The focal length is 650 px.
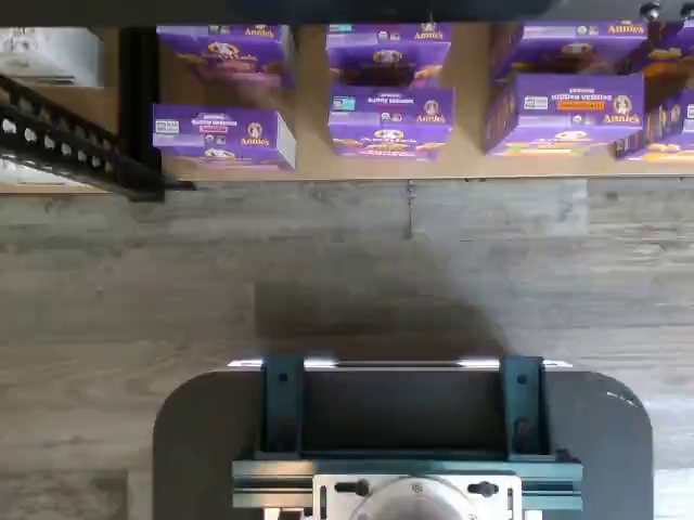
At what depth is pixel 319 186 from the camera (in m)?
1.00

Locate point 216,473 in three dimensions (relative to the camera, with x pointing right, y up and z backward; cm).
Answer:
(-14.4, -20.8, -67.5)

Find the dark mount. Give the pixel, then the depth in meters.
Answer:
(402, 432), 0.667 meters

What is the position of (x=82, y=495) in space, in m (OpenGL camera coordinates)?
(-0.426, -0.349, -1.027)

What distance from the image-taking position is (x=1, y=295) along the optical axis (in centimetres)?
102.6

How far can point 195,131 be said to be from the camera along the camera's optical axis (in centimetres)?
72.3

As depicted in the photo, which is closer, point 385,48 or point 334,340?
point 385,48

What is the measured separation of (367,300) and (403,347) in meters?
0.09

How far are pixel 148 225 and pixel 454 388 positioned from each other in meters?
0.58

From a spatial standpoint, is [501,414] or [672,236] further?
[672,236]

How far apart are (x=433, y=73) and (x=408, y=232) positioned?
27.4 centimetres

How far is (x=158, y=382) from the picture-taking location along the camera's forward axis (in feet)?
3.35

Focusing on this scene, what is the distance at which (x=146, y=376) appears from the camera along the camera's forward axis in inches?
40.17

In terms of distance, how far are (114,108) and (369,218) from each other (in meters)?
0.39

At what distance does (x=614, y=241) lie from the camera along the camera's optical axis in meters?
0.99

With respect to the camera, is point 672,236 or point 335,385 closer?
point 335,385

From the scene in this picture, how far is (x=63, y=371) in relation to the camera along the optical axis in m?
1.03

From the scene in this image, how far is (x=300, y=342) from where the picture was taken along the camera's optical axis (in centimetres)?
100.9
